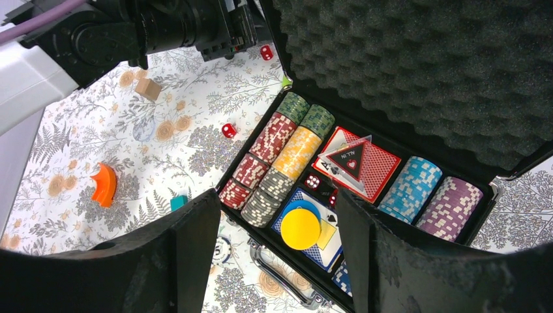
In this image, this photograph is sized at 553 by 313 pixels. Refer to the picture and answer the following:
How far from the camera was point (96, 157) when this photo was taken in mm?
563

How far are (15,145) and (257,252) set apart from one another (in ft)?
2.204

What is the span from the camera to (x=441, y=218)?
0.294 m

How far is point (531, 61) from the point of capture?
0.186 meters

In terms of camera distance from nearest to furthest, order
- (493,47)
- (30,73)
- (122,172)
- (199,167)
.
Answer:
1. (493,47)
2. (30,73)
3. (199,167)
4. (122,172)

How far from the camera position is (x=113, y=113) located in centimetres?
58.2

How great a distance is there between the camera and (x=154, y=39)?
304mm

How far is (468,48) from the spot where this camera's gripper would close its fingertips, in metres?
0.179

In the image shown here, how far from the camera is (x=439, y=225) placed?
292mm

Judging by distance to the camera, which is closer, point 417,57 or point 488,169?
point 417,57

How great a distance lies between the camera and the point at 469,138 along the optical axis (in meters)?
0.288

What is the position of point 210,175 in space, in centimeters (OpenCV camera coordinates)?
(-11.1, 2.5, 46.1)

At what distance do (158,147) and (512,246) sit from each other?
53.5cm

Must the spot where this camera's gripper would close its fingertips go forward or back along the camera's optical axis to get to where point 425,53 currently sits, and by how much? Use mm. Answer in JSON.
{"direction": "forward", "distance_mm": 82}

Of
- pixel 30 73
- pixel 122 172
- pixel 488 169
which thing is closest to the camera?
pixel 30 73

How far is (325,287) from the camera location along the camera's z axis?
325 millimetres

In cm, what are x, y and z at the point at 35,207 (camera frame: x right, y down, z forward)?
(-50.9, 9.9, 58.3)

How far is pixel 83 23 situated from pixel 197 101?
0.268 m

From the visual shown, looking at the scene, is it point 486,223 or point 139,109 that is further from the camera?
point 139,109

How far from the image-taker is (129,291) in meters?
0.060

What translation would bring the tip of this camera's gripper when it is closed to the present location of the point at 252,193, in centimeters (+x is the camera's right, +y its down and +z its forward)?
(-3.6, 3.0, 24.6)

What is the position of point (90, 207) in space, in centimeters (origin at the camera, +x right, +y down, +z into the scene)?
(-35.7, 9.0, 53.1)

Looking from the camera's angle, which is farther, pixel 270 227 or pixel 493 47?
pixel 270 227

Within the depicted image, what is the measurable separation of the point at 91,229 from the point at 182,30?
409 millimetres

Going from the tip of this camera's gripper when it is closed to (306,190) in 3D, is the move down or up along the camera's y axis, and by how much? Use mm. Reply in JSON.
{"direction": "down", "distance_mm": 23}

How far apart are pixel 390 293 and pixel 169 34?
33.6 centimetres

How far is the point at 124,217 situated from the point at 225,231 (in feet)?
0.680
